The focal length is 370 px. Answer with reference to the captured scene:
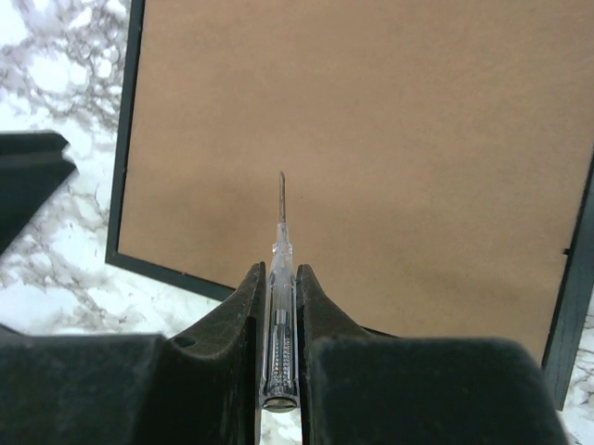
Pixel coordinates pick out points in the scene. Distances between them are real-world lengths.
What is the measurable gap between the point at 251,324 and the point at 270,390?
22 millimetres

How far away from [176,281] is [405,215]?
9.34 inches

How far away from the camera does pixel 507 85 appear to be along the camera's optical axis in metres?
0.257

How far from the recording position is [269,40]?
12.65 inches

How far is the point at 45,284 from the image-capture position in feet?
1.548

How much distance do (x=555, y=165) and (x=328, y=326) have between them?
9.62 inches

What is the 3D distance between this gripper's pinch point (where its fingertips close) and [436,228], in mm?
167

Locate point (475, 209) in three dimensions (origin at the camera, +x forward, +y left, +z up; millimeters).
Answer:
(264, -128, 12)

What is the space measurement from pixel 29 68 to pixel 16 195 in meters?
0.393

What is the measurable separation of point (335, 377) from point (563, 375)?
288mm

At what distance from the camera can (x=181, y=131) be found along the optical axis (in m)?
0.364

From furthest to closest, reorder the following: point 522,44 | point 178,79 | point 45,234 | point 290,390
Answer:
point 45,234, point 178,79, point 522,44, point 290,390

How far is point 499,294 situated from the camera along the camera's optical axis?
0.850 ft

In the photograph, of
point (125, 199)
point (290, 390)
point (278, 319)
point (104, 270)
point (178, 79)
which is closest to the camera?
point (290, 390)

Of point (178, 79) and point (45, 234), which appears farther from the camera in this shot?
point (45, 234)

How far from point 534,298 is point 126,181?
0.395 m

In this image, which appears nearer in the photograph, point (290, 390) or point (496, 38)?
point (290, 390)

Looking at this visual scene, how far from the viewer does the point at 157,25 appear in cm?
36.9

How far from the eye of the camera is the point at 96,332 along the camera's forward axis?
43.7 cm

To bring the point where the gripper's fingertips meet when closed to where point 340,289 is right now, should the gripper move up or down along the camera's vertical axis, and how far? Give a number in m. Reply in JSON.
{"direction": "down", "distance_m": 0.035}

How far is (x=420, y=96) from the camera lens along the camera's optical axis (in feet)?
0.902

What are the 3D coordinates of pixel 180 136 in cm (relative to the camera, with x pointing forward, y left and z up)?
(36.5, 12.0, 8.9)

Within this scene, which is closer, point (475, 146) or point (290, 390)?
point (290, 390)

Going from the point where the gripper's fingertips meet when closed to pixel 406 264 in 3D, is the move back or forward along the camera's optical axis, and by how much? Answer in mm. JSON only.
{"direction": "forward", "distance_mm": 135}

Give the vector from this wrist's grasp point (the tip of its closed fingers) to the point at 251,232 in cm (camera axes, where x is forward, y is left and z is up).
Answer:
(18.8, 3.8, 1.3)

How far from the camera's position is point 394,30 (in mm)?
280

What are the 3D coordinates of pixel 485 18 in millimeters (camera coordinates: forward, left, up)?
(257, -133, 149)
